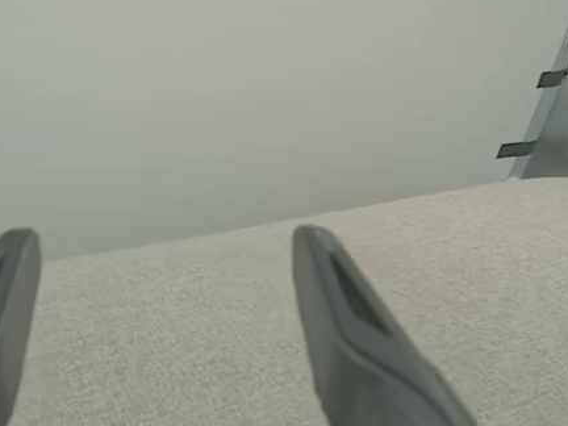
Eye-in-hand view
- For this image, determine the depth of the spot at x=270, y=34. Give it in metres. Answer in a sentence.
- The spot at x=270, y=34 appears at a camera distance of 0.601m.
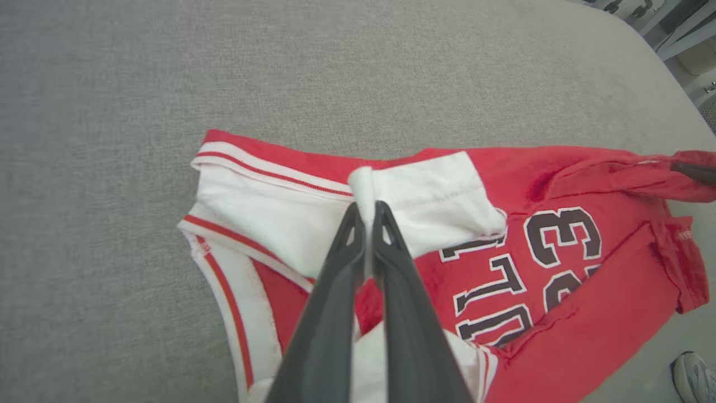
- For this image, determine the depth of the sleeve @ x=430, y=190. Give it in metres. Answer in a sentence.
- The sleeve @ x=430, y=190 appears at a camera distance of 0.117m.
